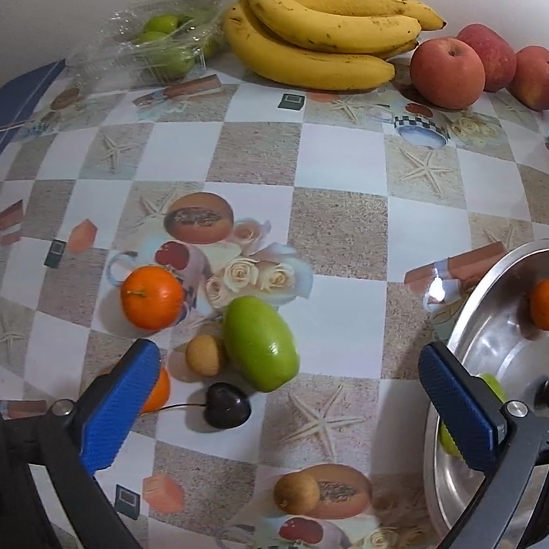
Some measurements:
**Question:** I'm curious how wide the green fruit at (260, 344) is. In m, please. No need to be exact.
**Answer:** about 0.03 metres

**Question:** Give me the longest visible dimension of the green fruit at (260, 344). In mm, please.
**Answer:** about 51 millimetres

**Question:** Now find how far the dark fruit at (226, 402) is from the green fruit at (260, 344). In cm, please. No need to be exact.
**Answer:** about 4 centimetres

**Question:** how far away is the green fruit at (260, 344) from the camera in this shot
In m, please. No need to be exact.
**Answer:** about 0.15 metres

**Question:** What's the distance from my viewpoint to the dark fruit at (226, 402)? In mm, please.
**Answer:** about 149 millimetres

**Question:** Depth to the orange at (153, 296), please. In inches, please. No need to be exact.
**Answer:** about 6 inches

